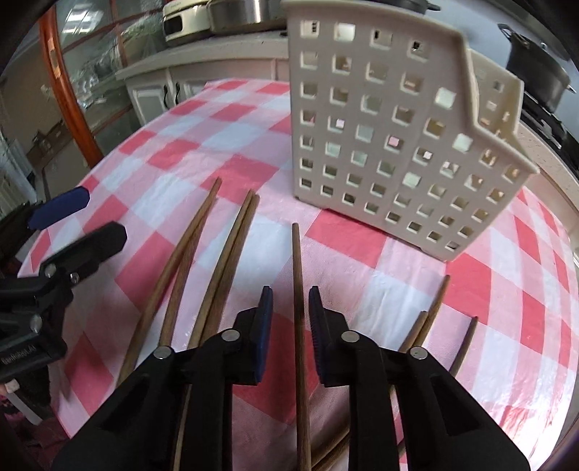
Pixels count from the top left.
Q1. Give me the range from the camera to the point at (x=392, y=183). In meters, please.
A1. It's roughly 0.122 meters from the lens.

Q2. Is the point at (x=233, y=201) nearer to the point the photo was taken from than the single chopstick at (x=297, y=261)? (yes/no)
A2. no

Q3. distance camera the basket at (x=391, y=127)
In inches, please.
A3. Maybe 3.7 inches.

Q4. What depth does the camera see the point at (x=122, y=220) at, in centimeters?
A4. I'd say 17.6 centimeters.

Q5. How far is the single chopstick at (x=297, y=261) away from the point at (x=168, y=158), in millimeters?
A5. About 202 millimeters apart.

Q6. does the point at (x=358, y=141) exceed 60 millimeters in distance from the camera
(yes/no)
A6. yes

